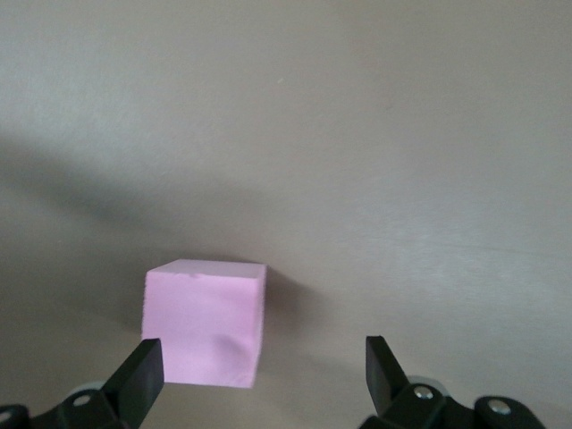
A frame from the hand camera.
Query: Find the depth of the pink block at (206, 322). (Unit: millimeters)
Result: It's 185 mm away.
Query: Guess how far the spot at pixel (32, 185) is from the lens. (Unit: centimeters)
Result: It's roughly 24.7 cm from the lens.
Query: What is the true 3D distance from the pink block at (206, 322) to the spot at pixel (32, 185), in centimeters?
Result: Looks like 17.2 cm.
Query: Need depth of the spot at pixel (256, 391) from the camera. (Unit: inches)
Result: 9.5 in or so.
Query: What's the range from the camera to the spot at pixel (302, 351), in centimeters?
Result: Close to 24.1 cm.
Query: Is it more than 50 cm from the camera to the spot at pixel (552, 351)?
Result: No
